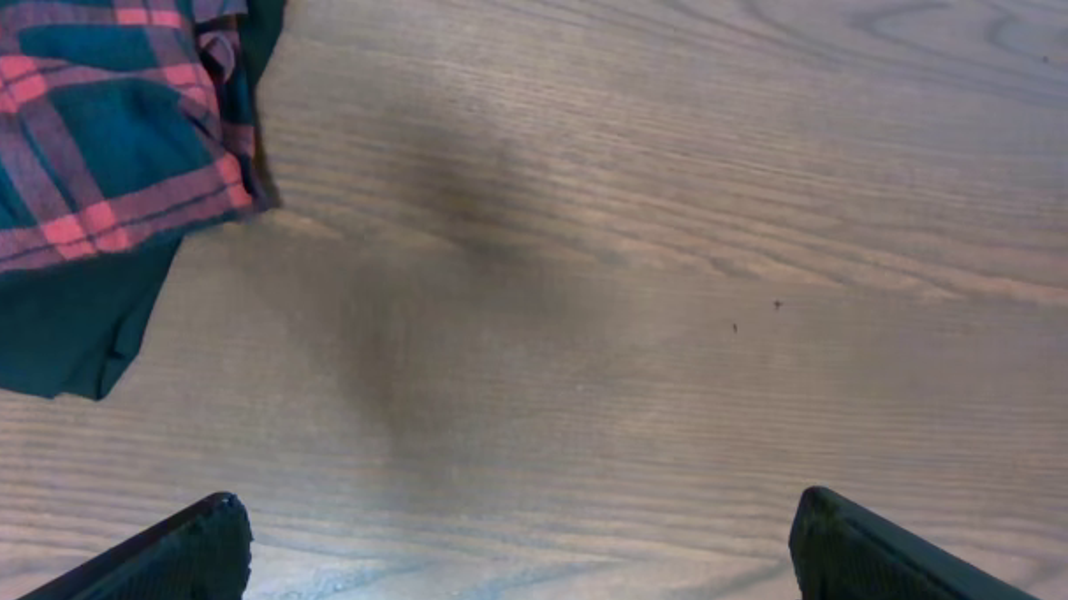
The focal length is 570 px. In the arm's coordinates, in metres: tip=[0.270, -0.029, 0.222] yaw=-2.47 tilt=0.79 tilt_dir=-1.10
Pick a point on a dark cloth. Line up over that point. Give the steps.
Dark cloth: pixel (44, 326)
Spot straight below the gripper: (423, 506)
Offset right in the picture ~ -0.196 m
Offset up in the picture ~ 0.083 m
Picture right, in the arm's axes = (cos(yaw), sin(yaw)) = (cos(-2.47), sin(-2.47)) = (-0.783, -0.622)
Picture up, in the arm's axes = (-sin(yaw), cos(yaw)) = (0.622, -0.783)
Move = offset right * picture right + offset up * picture up = -0.196 * (-0.783, -0.622) + 0.083 * (0.622, -0.783) = (0.205, 0.057) m
Target = tip + move = (0.270, -0.029) + (0.205, 0.057) = (0.475, 0.028) m
Distance to move = sqrt(0.205**2 + 0.057**2) = 0.213 m
Lined up before moving (within 0.02 m)? 0.213 >= 0.02, so no
